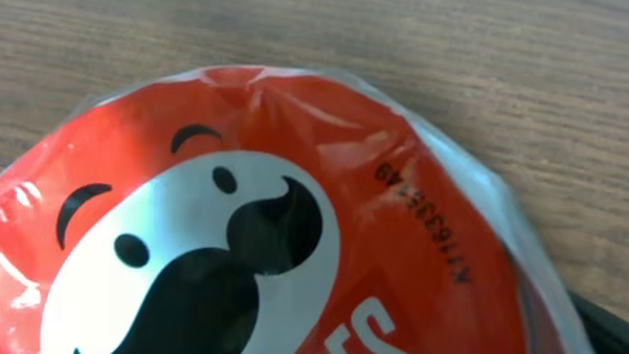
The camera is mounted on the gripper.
Operator: what depth is the spot at column 146, row 44 at
Measure in centimeters.
Robot: About 18.7 centimetres.
Operator: Along the viewing direction, how far away is the spot at column 592, row 91, in centimeters?
Robot: About 18.6 centimetres.
Operator: At what distance from the camera does the spot at column 352, row 58 appear, in centimeters?
Robot: About 18.8 centimetres.
Operator: Report the depth value at the spot at column 364, row 68. Measure in centimeters.
Robot: About 18.6 centimetres.
Operator: How far from the spot at column 611, row 259 is the spot at column 364, row 68, in centimeters?
Robot: About 11.1 centimetres.
Operator: Give me the range from the camera to the spot at column 80, row 48. Measure in centimeters.
Robot: About 18.5 centimetres.
Operator: I need the actual distance from the spot at column 352, row 58 to the spot at column 146, row 44, not the on-screen one. Measure in centimeters.
Robot: About 8.5 centimetres.
Operator: Could you estimate how far the spot at column 611, row 259 is from the camera, in centimeters?
Robot: About 15.4 centimetres.
